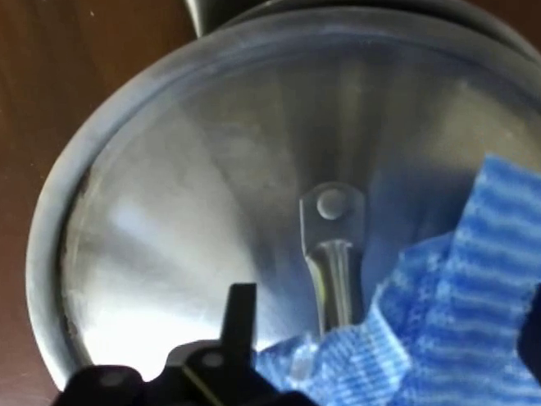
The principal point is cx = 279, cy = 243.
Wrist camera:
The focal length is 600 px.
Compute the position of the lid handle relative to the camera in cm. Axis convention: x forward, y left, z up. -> (16.9, -1.5, -0.6)
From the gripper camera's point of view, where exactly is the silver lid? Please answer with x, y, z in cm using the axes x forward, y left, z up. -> (17.3, 2.0, 1.8)
